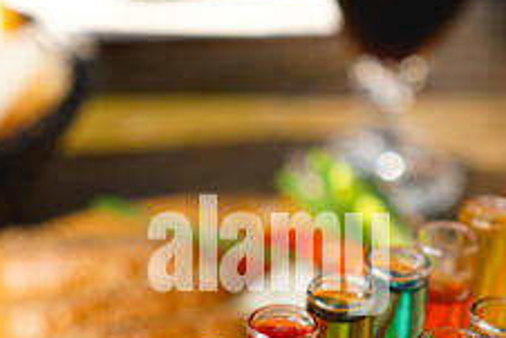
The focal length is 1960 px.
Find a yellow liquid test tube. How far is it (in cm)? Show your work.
Pixel: (495, 245)
Endpoints: (491, 195), (500, 296)
Size in pixels = √((500 − 491)² + (296 − 195)²) = 101 px
Physical size ≈ 3.4 cm
Depth = focal length × physical size ÷ size in pixels = 1960 × 3.4 ÷ 101 = 66.0 cm
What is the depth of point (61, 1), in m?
1.18
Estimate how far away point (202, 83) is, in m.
1.26
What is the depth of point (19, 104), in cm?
100.5
